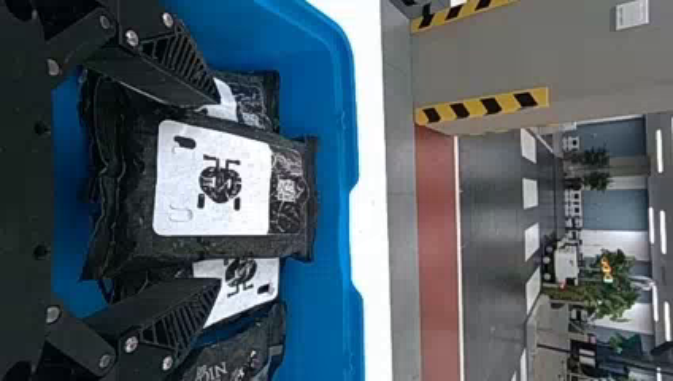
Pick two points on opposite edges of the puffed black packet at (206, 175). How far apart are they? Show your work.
Real span ≈ 13.2 cm
Endpoints: (95, 177), (314, 174)
Apparent span = sqrt((314 - 95)^2 + (177 - 174)^2) = 219 px
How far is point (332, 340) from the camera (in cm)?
26.4
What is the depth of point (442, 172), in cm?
293.6
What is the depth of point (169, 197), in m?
0.167
